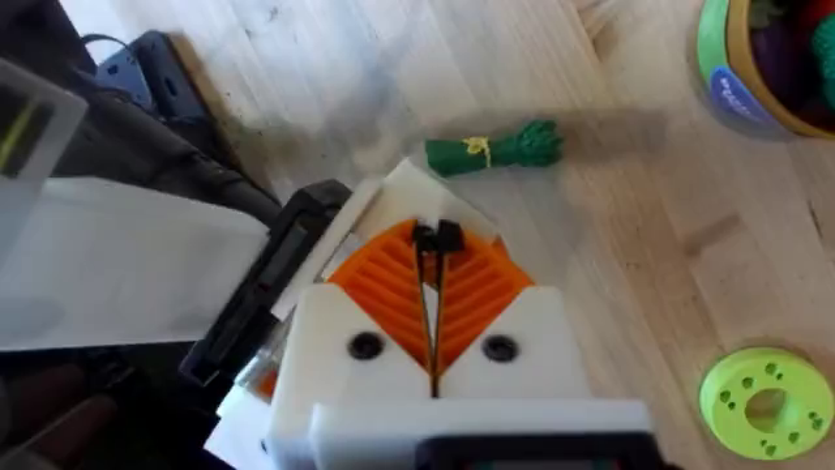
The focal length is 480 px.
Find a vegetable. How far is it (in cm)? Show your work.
Position in the image: (497, 148)
Edges: (428, 164), (562, 139)
Size in the image = √((562 − 428)² + (164 − 139)²) = 136 px
Actual size ≈ 9.7 cm
Distance from the camera = focal length × actual size ÷ size in the image = 480 × 9.7 ÷ 136 = 34.2 cm
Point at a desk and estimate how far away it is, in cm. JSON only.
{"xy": [392, 65], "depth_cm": 37.2}
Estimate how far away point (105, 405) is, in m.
1.38
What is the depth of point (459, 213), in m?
0.19
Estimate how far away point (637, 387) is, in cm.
39.1
